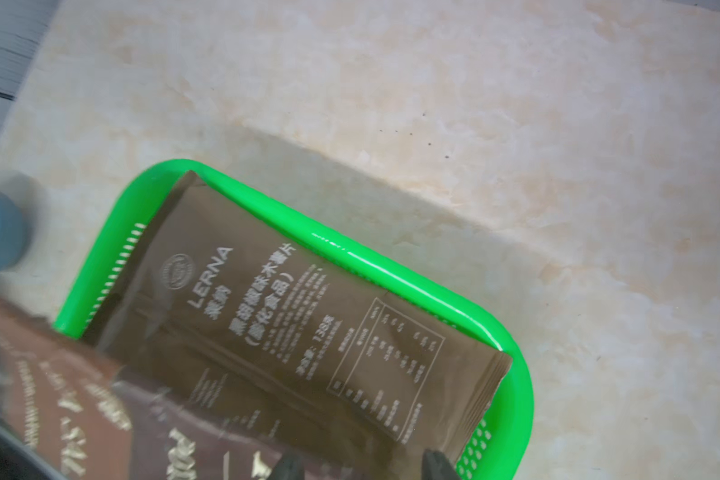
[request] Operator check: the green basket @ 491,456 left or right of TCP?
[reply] right
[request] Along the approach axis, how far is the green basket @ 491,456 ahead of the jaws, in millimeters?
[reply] 73
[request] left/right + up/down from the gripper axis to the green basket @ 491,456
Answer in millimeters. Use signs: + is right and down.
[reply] [85, 99]
